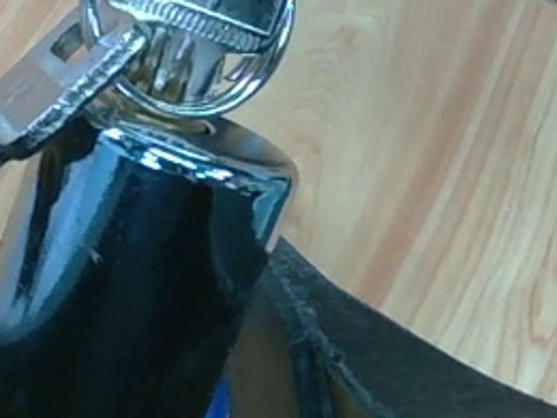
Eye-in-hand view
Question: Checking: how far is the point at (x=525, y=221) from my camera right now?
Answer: 13.0 in

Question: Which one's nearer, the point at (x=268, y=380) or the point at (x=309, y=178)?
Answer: the point at (x=268, y=380)

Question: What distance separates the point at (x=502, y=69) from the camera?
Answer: 13.8 in

